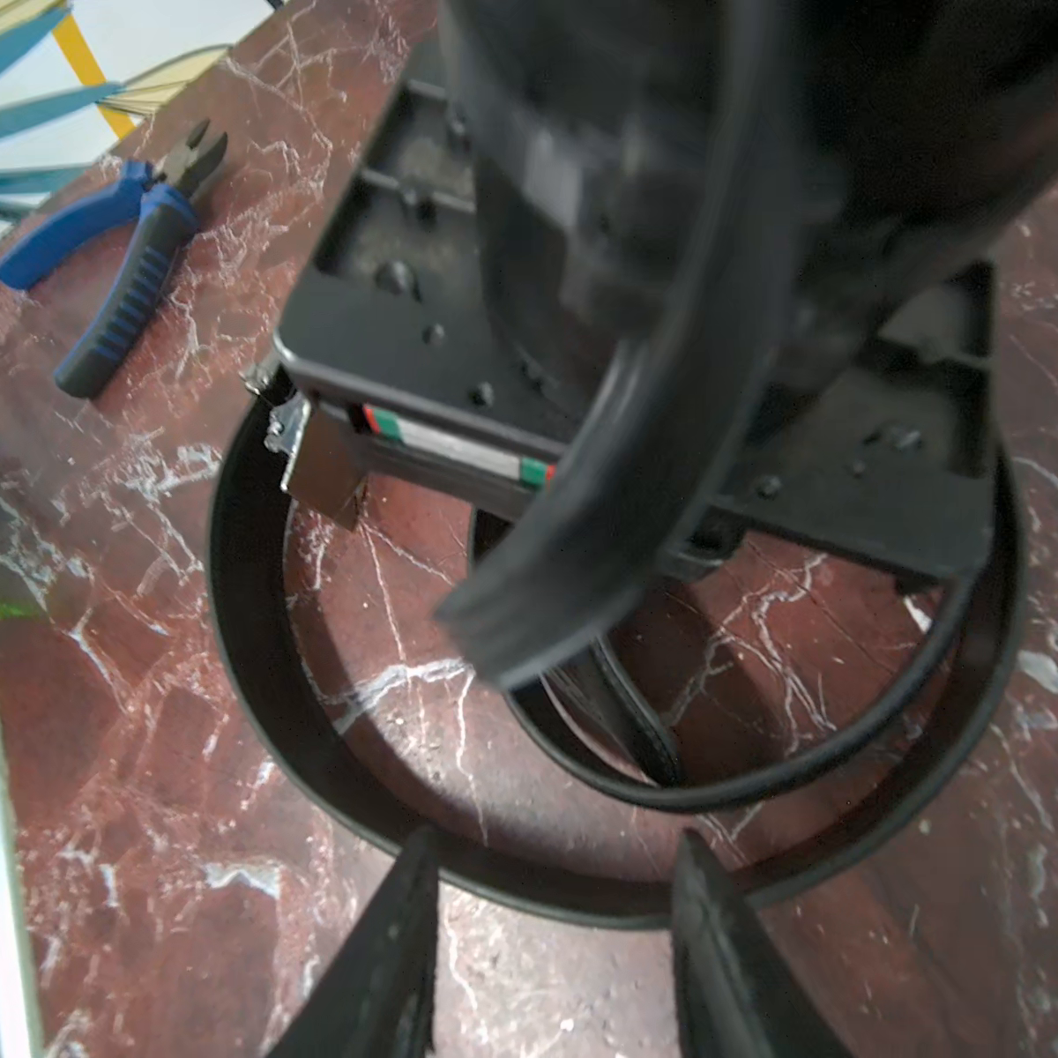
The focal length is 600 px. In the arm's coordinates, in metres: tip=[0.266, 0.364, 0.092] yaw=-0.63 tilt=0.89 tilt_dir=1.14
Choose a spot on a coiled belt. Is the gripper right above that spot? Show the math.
Coiled belt: pixel (279, 704)
Going straight down, the gripper lands at: (621, 832)
Error right in the image ≈ -0.111 m
Error up in the image ≈ 0.033 m
Image right, in the arm's axes = (cos(yaw), sin(yaw)) = (cos(-0.63), sin(-0.63)) = (0.808, -0.589)
Image up, in the arm's axes = (-sin(yaw), cos(yaw)) = (0.589, 0.808)
Move = error right × image right + error up × image up = -0.111 × (0.808, -0.589) + 0.033 × (0.589, 0.808) = (-0.070, 0.092) m
Goal = tip + move = (0.266, 0.364) + (-0.070, 0.092) = (0.196, 0.456) m
Length of the move = √((-0.070)² + 0.092²) = 0.116 m
Lined up (within 0.02 m)? 0.116 ≥ 0.02, so no
